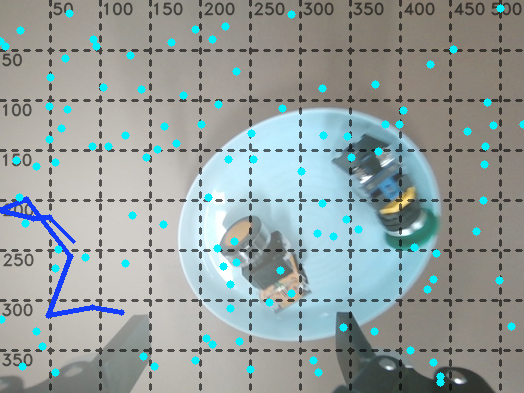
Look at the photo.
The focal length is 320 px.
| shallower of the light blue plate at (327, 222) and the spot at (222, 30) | spot at (222, 30) |
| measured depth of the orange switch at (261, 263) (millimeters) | 216 |
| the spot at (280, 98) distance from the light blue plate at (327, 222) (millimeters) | 97 |
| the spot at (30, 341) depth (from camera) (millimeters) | 258 |
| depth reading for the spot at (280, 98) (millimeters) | 200 |
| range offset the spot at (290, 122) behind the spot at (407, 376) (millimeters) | 96 |
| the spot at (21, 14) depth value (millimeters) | 169 |
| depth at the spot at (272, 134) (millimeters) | 201 |
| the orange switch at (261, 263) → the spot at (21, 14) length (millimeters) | 198 |
